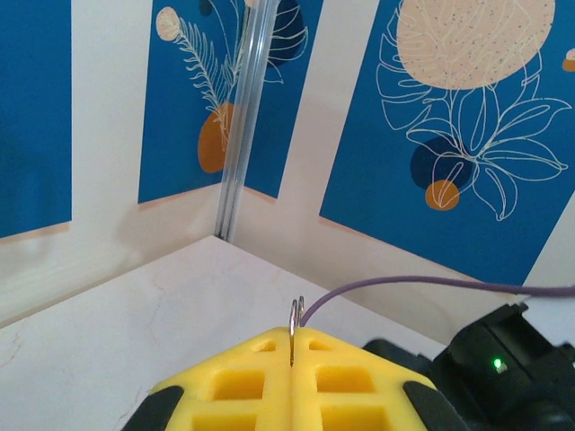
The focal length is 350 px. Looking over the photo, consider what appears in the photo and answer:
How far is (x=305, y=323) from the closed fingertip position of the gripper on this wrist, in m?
0.55

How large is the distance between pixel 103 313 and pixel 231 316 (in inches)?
7.96

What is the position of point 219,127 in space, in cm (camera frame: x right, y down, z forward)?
(-15.2, -19.5, 78.5)

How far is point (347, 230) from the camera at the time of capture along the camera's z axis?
2.574 ft

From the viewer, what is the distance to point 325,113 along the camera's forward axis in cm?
74.7

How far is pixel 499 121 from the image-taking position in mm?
608

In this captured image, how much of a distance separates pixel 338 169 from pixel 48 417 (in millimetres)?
620

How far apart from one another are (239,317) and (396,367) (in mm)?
581

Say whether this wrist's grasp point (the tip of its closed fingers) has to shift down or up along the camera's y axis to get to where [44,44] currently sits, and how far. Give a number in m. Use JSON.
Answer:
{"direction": "up", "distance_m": 0.242}

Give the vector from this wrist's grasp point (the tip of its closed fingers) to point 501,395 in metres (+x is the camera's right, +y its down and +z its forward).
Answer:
(0.144, 0.088, 0.144)

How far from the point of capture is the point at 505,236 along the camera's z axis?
0.64 metres

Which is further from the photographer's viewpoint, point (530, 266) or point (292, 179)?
point (292, 179)

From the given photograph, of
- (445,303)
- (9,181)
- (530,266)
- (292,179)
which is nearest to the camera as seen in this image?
(9,181)

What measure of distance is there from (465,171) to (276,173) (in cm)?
40.2

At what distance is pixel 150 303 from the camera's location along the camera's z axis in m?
0.60

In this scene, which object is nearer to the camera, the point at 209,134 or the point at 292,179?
the point at 209,134

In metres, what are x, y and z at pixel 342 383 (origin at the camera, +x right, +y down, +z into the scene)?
(0.011, 0.035, 0.073)

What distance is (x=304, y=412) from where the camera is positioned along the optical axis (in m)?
0.06

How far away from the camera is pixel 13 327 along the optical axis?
0.49 metres

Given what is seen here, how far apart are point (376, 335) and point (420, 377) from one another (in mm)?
637

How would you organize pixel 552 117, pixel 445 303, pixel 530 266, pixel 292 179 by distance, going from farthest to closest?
pixel 292 179
pixel 445 303
pixel 530 266
pixel 552 117

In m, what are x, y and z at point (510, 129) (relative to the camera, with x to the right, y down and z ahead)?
(0.384, -0.147, 0.603)

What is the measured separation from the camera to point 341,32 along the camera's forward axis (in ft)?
2.28

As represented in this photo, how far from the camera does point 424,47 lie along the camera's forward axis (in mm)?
634

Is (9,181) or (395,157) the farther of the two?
(395,157)

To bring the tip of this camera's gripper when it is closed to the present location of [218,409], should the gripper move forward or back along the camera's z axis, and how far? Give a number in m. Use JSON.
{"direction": "back", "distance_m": 0.034}

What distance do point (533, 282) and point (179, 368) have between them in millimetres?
625
